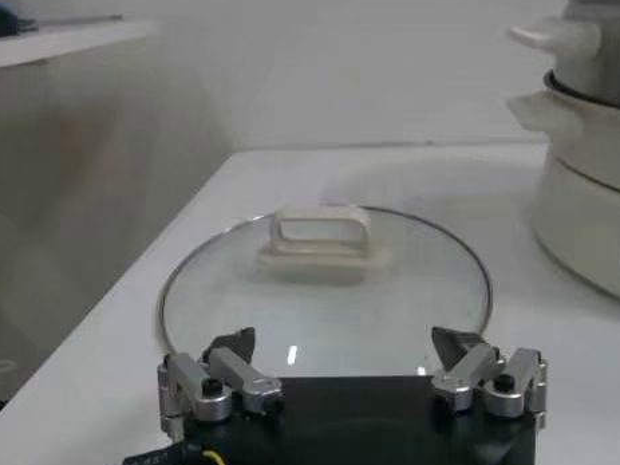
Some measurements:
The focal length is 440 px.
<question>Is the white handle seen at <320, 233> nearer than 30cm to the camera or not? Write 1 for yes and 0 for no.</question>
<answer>0</answer>
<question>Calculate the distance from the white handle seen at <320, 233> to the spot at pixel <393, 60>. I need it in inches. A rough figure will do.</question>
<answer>Straight line: 15in.</answer>
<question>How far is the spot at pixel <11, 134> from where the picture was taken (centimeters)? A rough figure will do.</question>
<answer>Depth: 78cm.</answer>
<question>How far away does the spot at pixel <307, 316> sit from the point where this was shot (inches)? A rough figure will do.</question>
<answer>14in or so.</answer>
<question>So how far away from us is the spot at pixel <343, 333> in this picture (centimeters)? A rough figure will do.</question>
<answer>I'd estimate 34cm.</answer>
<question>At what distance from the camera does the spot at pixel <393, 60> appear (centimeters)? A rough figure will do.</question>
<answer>64cm from the camera.</answer>
